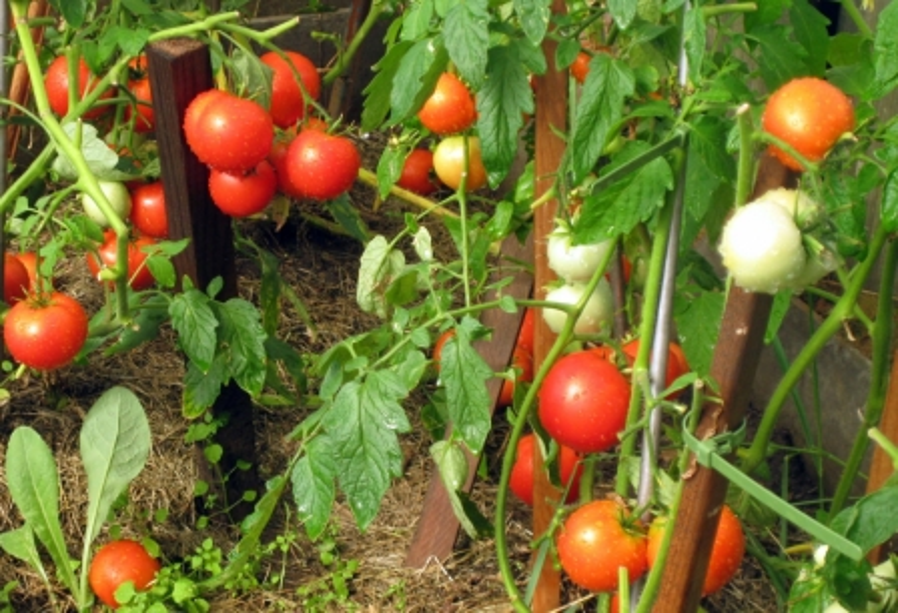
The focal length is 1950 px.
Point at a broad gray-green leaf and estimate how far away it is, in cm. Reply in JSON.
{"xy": [39, 495], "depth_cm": 157.3}
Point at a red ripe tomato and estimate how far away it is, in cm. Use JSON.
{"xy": [584, 401], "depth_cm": 129.1}
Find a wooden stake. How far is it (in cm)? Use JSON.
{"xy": [203, 247], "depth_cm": 157.9}
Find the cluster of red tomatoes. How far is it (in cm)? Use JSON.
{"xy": [265, 149], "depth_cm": 149.3}
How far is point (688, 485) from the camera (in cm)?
122.5
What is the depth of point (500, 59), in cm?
130.4
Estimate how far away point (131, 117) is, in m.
1.595
